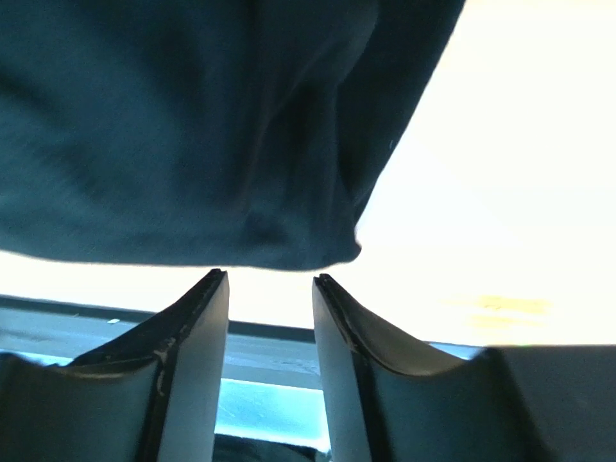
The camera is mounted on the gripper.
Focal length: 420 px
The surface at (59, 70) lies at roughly 105 mm from the camera.
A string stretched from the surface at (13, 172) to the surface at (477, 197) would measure 161 mm.
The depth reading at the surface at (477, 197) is 153 mm.
